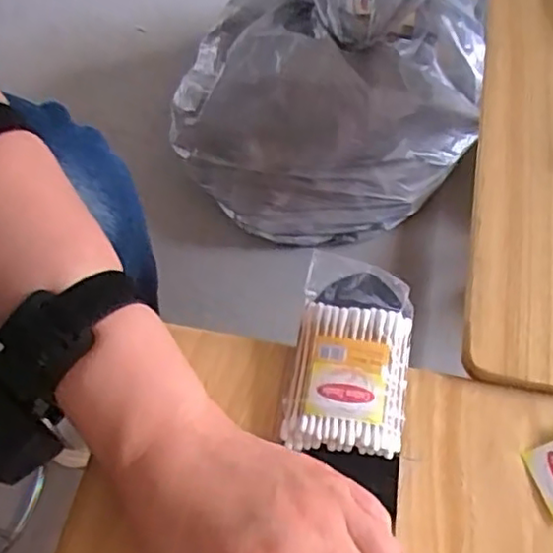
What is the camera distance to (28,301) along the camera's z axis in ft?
0.985

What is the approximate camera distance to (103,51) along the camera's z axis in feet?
4.373

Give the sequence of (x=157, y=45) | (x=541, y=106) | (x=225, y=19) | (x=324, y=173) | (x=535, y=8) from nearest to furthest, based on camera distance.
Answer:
1. (x=541, y=106)
2. (x=535, y=8)
3. (x=324, y=173)
4. (x=225, y=19)
5. (x=157, y=45)

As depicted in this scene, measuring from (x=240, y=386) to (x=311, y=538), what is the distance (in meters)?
0.110

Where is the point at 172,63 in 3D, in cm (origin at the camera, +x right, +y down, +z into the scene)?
(-18.9, -39.1, 123.8)

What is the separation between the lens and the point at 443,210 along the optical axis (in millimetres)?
993

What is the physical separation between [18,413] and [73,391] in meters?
0.035

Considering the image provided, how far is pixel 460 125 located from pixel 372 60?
184mm

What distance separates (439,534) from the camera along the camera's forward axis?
1.018 ft

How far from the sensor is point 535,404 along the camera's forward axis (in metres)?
0.339

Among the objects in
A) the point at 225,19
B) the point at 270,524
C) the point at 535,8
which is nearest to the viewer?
the point at 270,524

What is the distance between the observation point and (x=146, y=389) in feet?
0.956

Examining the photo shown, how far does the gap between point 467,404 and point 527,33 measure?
28.2 centimetres

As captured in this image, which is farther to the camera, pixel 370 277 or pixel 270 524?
pixel 370 277

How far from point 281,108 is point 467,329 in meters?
0.605

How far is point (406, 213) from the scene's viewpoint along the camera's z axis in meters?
0.997

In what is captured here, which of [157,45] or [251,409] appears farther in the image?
[157,45]

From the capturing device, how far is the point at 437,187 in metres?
0.994

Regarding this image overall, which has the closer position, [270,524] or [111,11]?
[270,524]

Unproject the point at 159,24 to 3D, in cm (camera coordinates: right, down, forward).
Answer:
(-21.4, -46.8, 125.3)

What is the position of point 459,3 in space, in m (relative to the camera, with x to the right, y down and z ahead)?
(0.263, -0.392, 0.937)

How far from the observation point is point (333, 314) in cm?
35.2

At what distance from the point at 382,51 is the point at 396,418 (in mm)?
653
